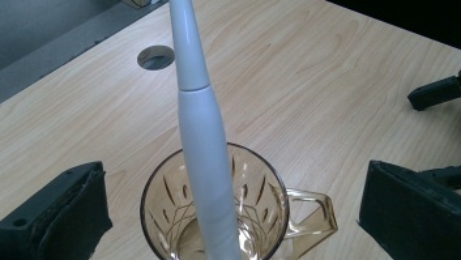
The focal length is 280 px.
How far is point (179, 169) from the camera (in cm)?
17.7
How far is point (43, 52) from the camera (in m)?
1.32
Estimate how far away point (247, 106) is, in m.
0.31
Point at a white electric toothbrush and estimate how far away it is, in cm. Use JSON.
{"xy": [203, 137], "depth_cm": 13.8}
